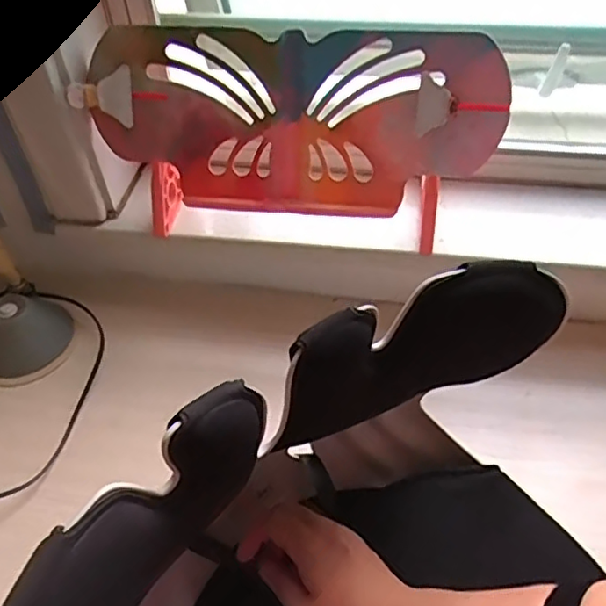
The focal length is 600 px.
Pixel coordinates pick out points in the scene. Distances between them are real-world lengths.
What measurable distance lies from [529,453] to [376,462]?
0.589 ft

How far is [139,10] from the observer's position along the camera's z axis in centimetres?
69.7

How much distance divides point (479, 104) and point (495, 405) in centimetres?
32.8

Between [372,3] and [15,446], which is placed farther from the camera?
[372,3]

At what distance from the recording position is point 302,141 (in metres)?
0.663

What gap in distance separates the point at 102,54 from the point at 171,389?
15.45 inches

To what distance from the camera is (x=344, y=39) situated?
24.55 inches

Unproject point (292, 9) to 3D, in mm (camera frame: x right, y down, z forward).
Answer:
(-25, -729, 1494)

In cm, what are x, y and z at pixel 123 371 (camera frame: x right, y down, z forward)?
(-22.0, 8.4, 73.7)

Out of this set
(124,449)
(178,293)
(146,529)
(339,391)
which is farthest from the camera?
(178,293)

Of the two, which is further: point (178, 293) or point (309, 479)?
point (178, 293)

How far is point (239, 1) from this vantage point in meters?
1.484

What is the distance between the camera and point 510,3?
1.108m

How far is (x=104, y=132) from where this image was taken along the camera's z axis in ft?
2.233

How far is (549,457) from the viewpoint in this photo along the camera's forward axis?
64.4 centimetres

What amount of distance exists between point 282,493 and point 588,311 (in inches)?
17.49

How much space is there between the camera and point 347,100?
2.193ft

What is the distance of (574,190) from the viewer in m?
0.779

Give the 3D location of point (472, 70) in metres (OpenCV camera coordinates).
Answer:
(0.172, -0.235, 0.610)

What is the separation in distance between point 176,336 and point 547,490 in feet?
1.509

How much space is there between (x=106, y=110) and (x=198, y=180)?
12.3 cm

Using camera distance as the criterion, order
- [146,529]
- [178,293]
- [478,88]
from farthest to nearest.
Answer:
1. [178,293]
2. [478,88]
3. [146,529]

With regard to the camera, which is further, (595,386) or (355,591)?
(595,386)
